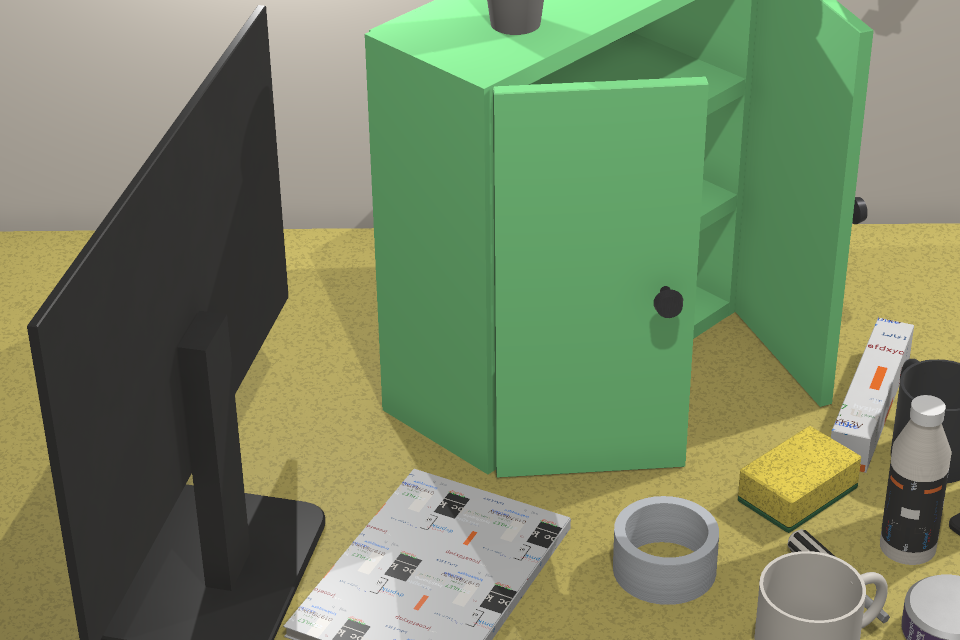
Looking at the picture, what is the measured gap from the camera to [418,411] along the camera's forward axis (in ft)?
6.716

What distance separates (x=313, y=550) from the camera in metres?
1.911

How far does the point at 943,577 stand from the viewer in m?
1.826

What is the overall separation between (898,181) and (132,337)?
1070 millimetres

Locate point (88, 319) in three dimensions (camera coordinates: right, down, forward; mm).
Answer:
(-291, 0, 1513)

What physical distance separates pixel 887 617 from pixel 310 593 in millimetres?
518

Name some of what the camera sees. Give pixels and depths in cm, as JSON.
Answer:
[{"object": "mug", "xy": [815, 598], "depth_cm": 180.1}, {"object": "box", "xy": [873, 389], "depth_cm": 204.2}]

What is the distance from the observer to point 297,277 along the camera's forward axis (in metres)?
2.297

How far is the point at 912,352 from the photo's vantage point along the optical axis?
2.167m

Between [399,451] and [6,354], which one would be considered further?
[6,354]

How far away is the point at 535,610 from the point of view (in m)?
1.847

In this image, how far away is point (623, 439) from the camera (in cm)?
198.3

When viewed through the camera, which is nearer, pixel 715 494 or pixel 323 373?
pixel 715 494

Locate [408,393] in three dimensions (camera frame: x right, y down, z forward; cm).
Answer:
(-7.2, 7.4, 204.6)

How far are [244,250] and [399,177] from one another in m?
0.162

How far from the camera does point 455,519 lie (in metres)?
1.931

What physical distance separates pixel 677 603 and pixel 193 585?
1.451 ft

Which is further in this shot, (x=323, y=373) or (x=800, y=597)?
(x=323, y=373)
